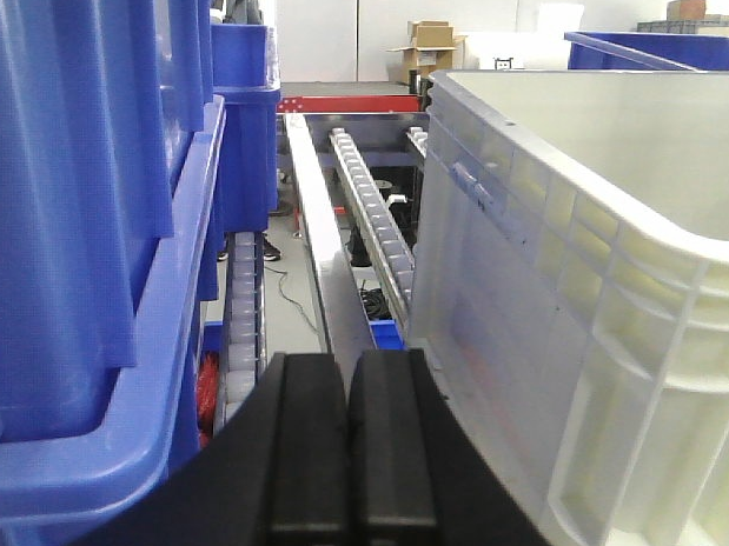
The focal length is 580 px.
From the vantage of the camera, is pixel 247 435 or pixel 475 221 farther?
pixel 475 221

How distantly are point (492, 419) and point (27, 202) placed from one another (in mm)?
263

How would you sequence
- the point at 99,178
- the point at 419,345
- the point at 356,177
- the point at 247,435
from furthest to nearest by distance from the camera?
the point at 356,177
the point at 419,345
the point at 99,178
the point at 247,435

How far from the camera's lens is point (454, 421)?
0.095m

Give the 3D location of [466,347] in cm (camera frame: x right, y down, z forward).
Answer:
(6.4, 4.7, 36.9)

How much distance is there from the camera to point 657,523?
0.239 m

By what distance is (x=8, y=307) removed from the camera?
0.524 ft

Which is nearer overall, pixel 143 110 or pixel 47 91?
pixel 47 91

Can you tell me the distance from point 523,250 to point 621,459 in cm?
9.5

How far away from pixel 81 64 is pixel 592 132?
372 mm

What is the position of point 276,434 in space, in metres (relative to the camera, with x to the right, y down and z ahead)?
(-0.014, 0.025, 0.090)

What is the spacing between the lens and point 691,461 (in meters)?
0.217

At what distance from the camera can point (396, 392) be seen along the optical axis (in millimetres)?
101

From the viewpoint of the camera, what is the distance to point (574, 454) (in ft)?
0.808

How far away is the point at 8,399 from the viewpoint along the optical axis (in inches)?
6.75

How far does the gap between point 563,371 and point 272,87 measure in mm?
488

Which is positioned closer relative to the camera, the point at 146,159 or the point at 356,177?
the point at 146,159

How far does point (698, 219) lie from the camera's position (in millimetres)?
494

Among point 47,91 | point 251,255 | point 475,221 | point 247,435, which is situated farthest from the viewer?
point 251,255

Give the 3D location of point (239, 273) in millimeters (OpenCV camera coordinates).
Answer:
(-122, 1, 566)

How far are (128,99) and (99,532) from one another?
0.716ft

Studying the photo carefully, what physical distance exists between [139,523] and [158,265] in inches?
8.45

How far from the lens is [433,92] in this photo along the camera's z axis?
37.3 centimetres
